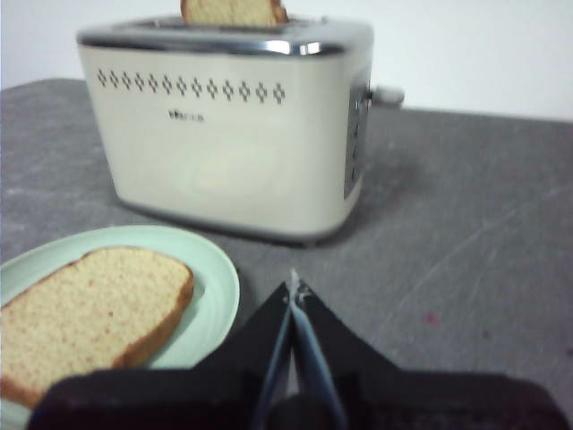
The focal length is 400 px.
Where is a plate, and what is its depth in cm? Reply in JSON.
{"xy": [208, 318], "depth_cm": 29.6}
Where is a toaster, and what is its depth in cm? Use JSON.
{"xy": [231, 127], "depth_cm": 31.8}
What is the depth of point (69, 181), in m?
0.496
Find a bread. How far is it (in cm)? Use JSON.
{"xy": [200, 13], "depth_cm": 38.2}
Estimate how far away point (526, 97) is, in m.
0.680
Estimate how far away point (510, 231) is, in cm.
39.5
